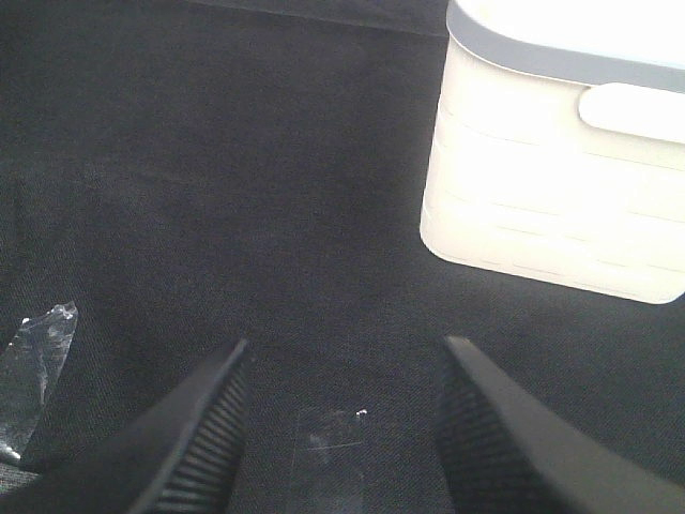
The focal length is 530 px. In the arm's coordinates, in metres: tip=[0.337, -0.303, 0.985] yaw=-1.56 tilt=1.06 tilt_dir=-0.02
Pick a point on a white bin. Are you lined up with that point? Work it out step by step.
White bin: at (556, 192)
Spot straight below the gripper: below the image
Error right in the image: about 0.149 m
Error up in the image: about 0.189 m
Image right, in the arm's axes = (cos(yaw), sin(yaw)) = (cos(-1.56), sin(-1.56)) = (0.011, -1.000)
Image up, in the arm's axes = (-sin(yaw), cos(yaw)) = (1.000, 0.011)
Move = error right * image right + error up * image up = 0.149 * (0.011, -1.000) + 0.189 * (1.000, 0.011) = (0.191, -0.147) m
Target = tip + move = (0.337, -0.303) + (0.191, -0.147) = (0.528, -0.450) m
Length of the move = sqrt(0.191^2 + (-0.147)^2) = 0.241 m
Lined up (within 0.02 m)? 0.241 >= 0.02, so no
